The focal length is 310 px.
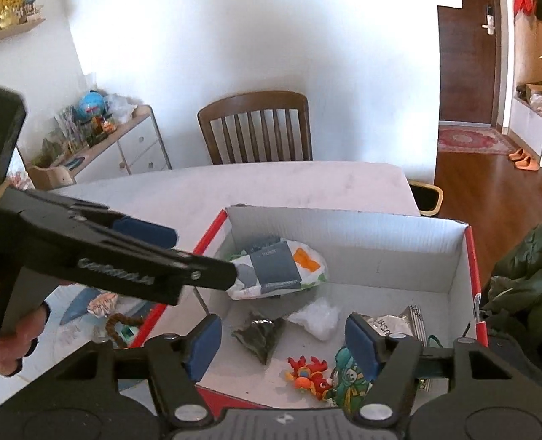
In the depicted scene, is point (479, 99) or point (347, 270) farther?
point (479, 99)

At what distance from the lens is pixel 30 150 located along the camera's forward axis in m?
0.949

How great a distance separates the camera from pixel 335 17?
39.61 inches

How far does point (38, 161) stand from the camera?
3.199 ft

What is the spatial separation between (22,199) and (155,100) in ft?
4.589

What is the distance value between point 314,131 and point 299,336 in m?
1.127

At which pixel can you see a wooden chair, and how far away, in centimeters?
(258, 129), 126.8 centimeters

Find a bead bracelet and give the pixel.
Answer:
[123, 322]

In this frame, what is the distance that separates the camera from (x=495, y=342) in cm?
44.8

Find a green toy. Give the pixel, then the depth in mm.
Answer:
(350,379), 222 mm

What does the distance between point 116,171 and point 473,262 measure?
1224 mm

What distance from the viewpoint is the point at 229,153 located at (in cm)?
132.0

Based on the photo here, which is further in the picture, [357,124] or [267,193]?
[357,124]

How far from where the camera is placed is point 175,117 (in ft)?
4.554

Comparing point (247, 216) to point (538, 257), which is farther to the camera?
point (538, 257)

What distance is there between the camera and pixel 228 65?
1206 millimetres

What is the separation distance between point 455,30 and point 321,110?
1978mm

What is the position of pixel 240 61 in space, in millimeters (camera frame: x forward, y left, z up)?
(1187, 129, 660)

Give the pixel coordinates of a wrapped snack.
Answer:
(102, 303)

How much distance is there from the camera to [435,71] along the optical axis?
3.402 ft

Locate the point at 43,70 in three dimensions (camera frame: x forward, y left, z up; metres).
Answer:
(1.024, 1.024, 0.694)
